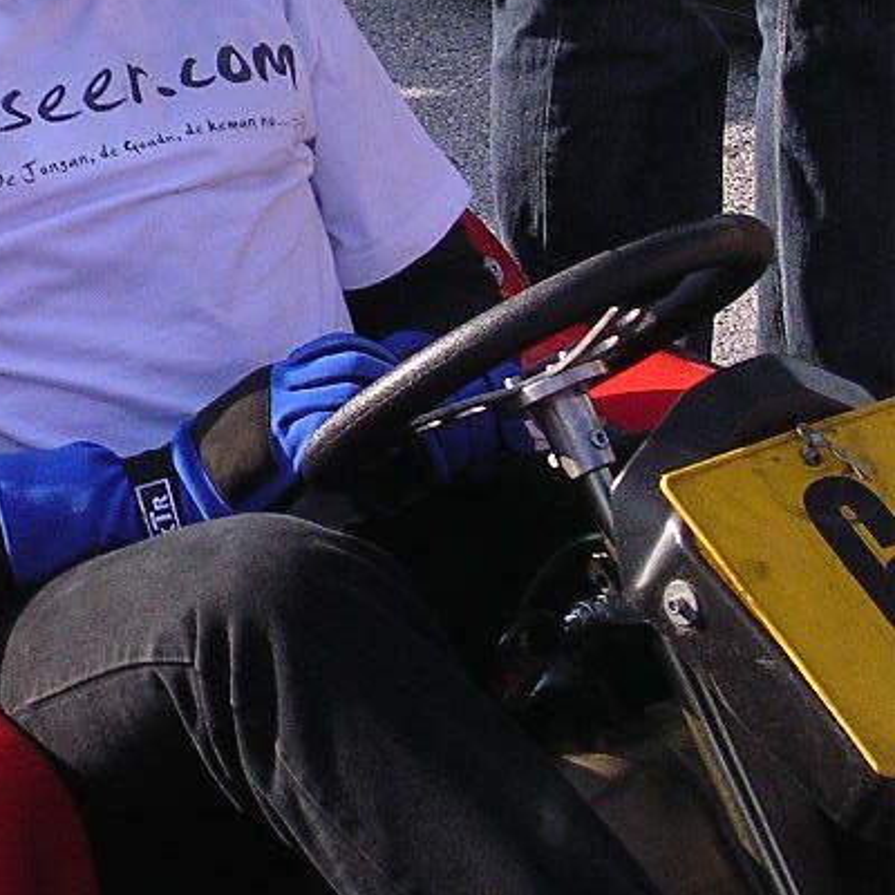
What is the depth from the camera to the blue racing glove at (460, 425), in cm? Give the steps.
Edges: (380, 344), (534, 456)
Actual size across the line of sight ≈ 12.0 cm
Size in the image = √((534 − 380)² + (456 − 344)²) = 190 px
Focal length ≈ 6610 px
Depth = focal length × actual size ÷ size in the image = 6610 × 12.0 ÷ 190 = 417.5 cm
